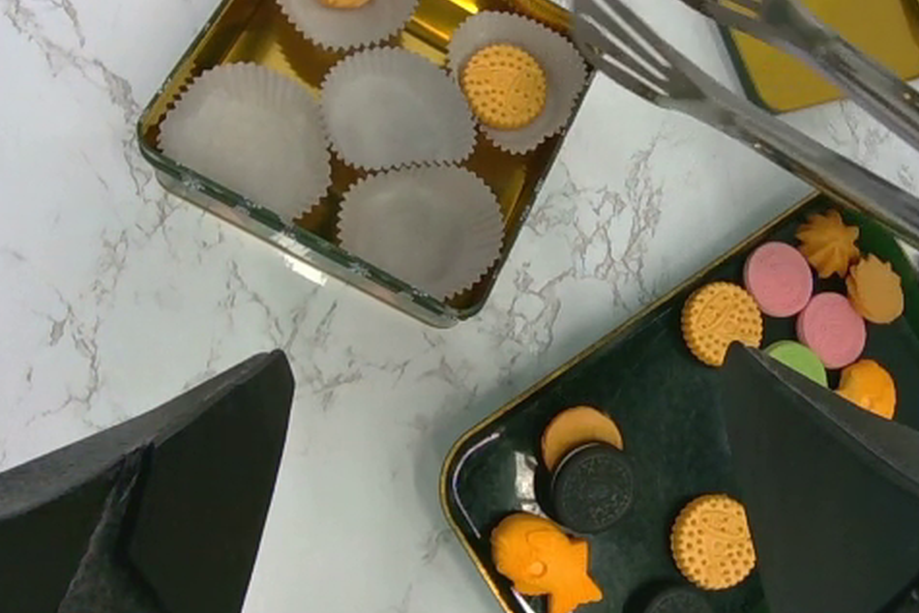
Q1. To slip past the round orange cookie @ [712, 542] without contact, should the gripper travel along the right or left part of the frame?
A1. left

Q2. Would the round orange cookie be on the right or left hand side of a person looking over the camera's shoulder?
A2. right

